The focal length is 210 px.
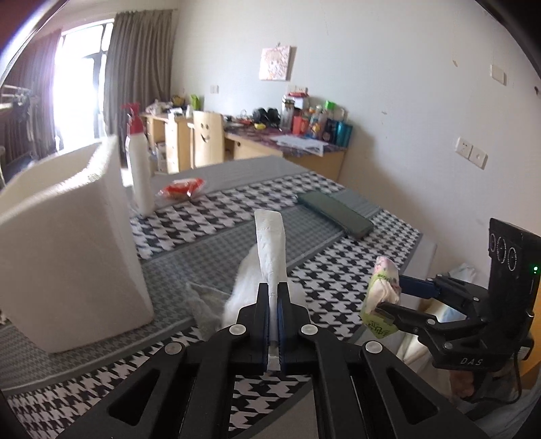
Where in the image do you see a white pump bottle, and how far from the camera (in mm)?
(139,169), 275 mm

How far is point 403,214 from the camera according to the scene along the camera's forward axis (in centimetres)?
102.0

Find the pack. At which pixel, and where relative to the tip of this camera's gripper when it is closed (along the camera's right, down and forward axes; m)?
[382,297], offset (0.090, 0.016, 0.016)

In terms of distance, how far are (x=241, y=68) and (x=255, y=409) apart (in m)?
2.131

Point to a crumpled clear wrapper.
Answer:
(203, 301)

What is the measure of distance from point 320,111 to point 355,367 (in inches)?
52.61

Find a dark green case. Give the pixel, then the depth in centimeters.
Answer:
(335,214), 38.5 centimeters

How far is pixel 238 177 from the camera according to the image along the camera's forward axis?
1.655 feet

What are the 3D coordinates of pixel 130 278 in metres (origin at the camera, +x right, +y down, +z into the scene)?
(-0.115, 0.035, 0.139)

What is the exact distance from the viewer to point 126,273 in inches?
5.26

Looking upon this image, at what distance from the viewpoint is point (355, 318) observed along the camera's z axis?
22.3 centimetres

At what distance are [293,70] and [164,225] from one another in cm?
144.9

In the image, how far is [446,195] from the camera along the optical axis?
2.605ft

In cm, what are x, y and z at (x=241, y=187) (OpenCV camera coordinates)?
(-6.9, -10.7, 45.7)

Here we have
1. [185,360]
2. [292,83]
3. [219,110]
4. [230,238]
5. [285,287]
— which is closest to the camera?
[185,360]

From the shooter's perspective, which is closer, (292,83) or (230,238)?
(230,238)

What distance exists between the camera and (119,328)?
0.154 m

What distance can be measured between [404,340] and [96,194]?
333 mm

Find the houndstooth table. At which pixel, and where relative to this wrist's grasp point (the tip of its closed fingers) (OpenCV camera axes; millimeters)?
(338, 270), offset (96, 16, 157)

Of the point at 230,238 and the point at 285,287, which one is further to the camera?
the point at 230,238

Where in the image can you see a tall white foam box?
(68, 243)

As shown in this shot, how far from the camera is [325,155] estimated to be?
38.10 inches

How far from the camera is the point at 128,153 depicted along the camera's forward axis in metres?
0.257
